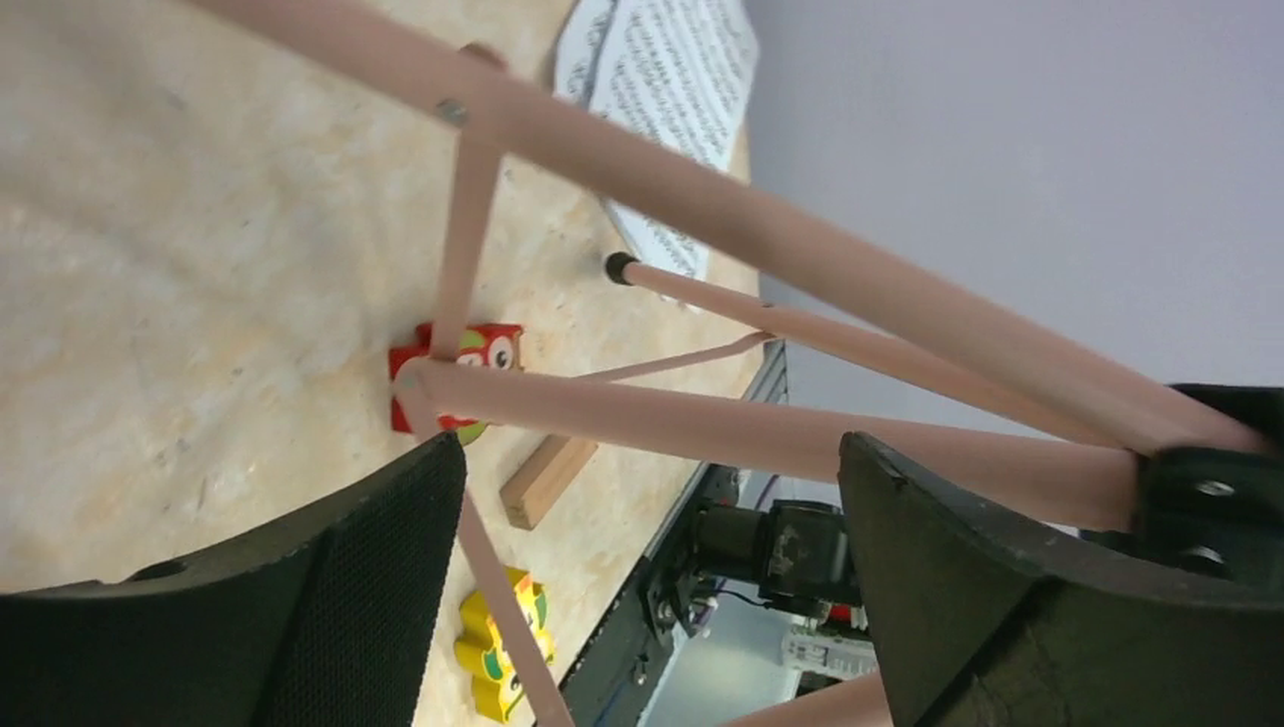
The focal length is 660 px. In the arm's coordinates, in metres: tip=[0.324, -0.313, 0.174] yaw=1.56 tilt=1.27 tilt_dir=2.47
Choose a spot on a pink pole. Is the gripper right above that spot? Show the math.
Pink pole: pixel (1063, 480)
Where the gripper would land: (241, 414)
Offset right in the picture ≈ 0.021 m
Offset up in the picture ≈ -0.004 m
Picture right, in the arm's axes = (cos(yaw), sin(yaw)) = (cos(1.56), sin(1.56)) = (0.011, 1.000)
Picture up, in the arm's axes = (-sin(yaw), cos(yaw)) = (-1.000, 0.011)
Move = offset right * picture right + offset up * picture up = 0.021 * (0.011, 1.000) + (-0.004) * (-1.000, 0.011) = (0.004, 0.021) m
Target = tip + move = (0.324, -0.313) + (0.004, 0.021) = (0.328, -0.292) m
Length of the move = sqrt(0.004^2 + 0.021^2) = 0.021 m
Lined up (within 0.02 m)? 0.021 >= 0.02, so no
